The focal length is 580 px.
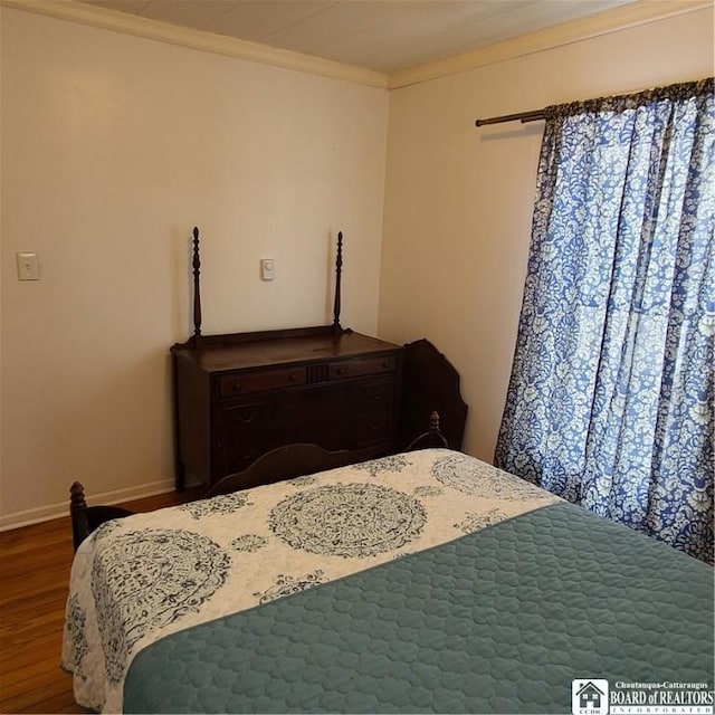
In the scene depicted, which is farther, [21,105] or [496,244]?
[496,244]

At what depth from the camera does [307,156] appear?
3.19m

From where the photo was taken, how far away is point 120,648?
3.94 feet

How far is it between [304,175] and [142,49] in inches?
38.5

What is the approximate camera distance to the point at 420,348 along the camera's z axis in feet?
11.0

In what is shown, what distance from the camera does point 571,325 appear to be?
249 cm

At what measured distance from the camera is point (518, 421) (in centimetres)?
273

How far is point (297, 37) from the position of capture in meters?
2.72

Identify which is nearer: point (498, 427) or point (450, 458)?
point (450, 458)

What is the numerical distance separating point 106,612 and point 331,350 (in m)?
1.93

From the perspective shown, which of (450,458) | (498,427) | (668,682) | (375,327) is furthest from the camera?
(375,327)

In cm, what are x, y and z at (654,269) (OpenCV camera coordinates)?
(112, -33, 218)

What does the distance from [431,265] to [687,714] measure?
2.52 m

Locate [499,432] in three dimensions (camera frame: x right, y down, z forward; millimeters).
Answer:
(700, 371, 2842)

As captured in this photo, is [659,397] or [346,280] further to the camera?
[346,280]

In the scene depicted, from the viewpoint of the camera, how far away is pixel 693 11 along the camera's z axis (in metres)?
2.06

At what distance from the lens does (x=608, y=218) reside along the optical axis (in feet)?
7.63

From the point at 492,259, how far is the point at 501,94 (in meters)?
0.79

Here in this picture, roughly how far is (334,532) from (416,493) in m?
0.35

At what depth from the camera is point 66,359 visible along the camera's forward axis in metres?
2.71

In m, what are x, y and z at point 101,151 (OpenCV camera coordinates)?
(-1.16, -0.93, 2.62)

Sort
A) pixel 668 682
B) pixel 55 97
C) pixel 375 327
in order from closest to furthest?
pixel 668 682, pixel 55 97, pixel 375 327

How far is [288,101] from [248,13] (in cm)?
63
